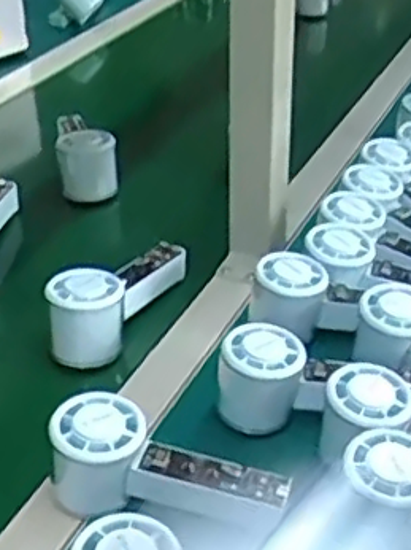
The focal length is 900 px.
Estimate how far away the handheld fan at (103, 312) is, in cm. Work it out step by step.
Endpoints: (49, 317), (185, 276)
Actual size ≈ 11.6 cm
Size in pixels = sqrt((185 - 49)^2 + (317 - 276)^2) = 142 px
Depth = focal length * actual size / size in pixels = 900 * 11.6 / 142 = 73.5 cm
